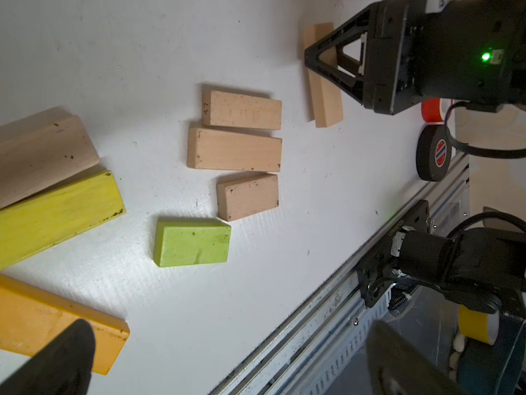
From fingertips to the yellow plank at [25, 227], what's the distance?
The fingertips are 13.1 cm from the yellow plank at [25, 227].
